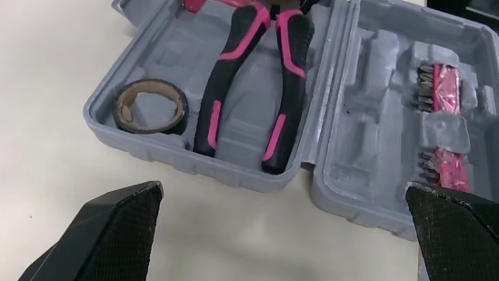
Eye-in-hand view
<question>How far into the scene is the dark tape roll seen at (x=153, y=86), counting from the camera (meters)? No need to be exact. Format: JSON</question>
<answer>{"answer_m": 0.22}</answer>
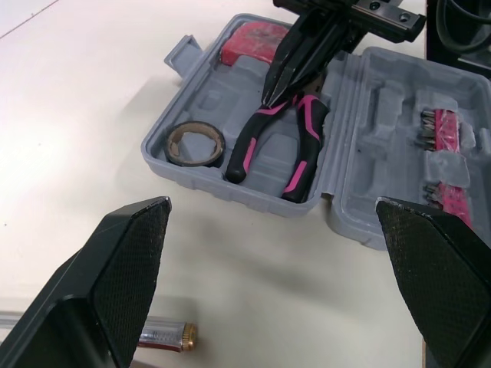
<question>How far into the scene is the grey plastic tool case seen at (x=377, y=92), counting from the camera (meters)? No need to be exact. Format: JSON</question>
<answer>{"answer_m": 0.25}</answer>
